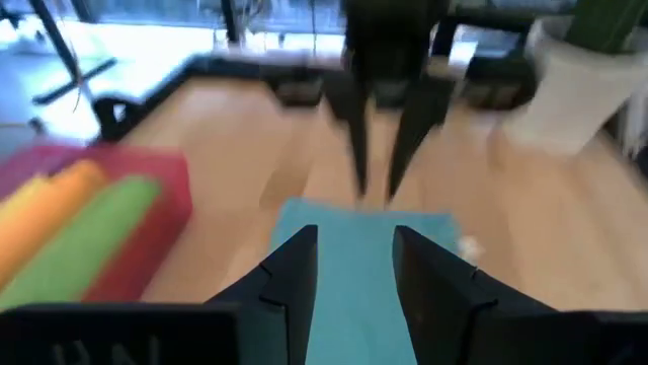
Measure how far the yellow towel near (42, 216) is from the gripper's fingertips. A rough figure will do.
12 inches
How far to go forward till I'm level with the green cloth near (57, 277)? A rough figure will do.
4 inches
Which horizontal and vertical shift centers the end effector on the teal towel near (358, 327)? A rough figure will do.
right by 1 inch, down by 6 inches
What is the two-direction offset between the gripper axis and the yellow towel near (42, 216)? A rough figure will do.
left by 10 inches, down by 3 inches
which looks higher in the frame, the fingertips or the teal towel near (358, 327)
the fingertips
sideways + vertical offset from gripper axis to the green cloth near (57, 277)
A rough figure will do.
left by 8 inches, down by 3 inches
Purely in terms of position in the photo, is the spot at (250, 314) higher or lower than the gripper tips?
lower
